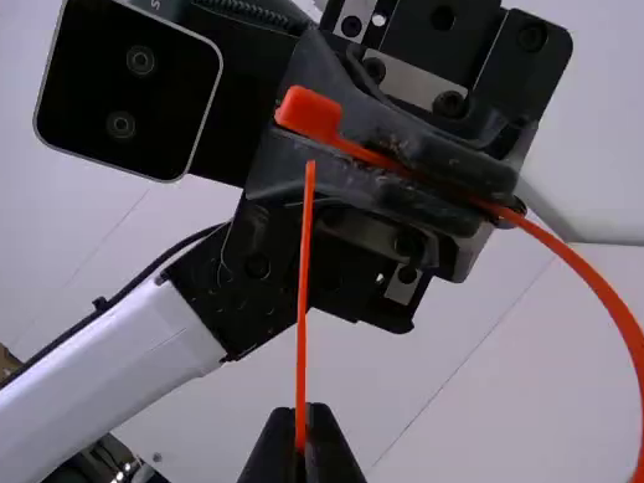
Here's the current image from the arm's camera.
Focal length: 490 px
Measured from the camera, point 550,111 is 0.660 m away.
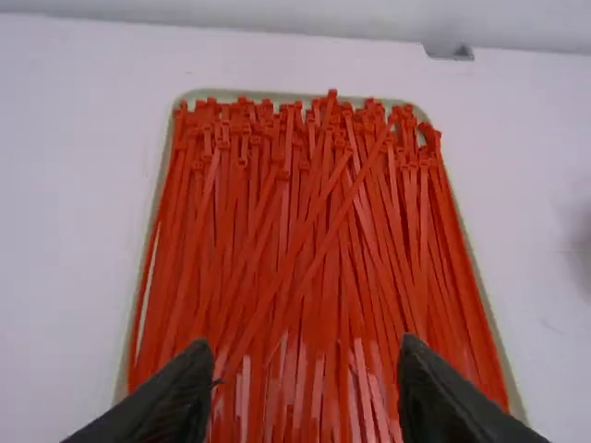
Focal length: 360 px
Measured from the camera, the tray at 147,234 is 0.272 m away.
